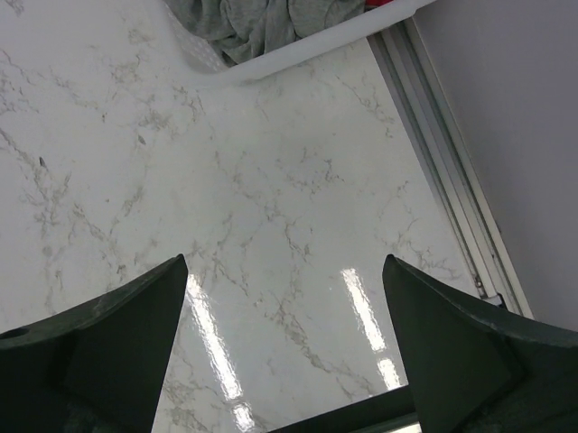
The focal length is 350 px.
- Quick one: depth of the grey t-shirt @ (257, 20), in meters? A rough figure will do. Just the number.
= 0.33
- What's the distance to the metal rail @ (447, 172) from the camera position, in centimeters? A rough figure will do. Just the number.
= 39
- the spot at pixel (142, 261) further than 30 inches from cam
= No.
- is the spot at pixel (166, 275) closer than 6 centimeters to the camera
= No.
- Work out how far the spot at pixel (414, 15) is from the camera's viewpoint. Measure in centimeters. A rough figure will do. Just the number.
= 38
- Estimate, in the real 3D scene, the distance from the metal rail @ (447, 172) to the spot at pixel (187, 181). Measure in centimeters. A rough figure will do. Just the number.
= 29
